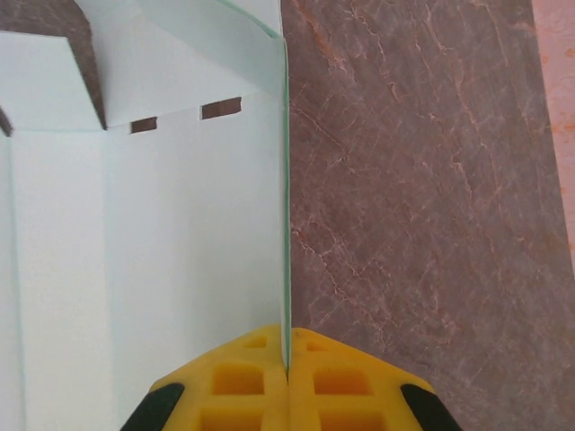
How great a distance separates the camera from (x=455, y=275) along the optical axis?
0.310m

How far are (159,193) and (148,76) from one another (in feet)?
0.162

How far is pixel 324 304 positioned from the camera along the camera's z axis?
0.799ft

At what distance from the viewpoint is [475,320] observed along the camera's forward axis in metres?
0.331

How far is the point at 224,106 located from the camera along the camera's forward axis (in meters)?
0.129

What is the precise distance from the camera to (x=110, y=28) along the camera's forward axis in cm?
15.7

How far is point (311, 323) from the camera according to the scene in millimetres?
240

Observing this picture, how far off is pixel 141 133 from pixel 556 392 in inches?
21.15

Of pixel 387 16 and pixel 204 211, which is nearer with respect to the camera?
pixel 204 211

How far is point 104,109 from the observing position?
16.2 cm

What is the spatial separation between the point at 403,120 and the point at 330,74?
72 millimetres

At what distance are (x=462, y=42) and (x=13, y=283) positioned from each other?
34.1 cm

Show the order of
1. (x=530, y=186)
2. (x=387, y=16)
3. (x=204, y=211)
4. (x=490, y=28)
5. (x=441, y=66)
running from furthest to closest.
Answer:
(x=530, y=186) → (x=490, y=28) → (x=441, y=66) → (x=387, y=16) → (x=204, y=211)

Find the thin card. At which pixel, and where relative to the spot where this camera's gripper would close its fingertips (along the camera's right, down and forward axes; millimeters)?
(162, 251), offset (-55, -19, 55)

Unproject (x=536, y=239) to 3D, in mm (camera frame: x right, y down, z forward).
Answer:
(262, 29, 372)

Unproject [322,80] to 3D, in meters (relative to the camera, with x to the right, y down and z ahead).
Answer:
(0.021, -0.086, 0.227)

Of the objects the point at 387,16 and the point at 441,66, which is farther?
the point at 441,66

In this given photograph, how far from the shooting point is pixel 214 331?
13.3 centimetres
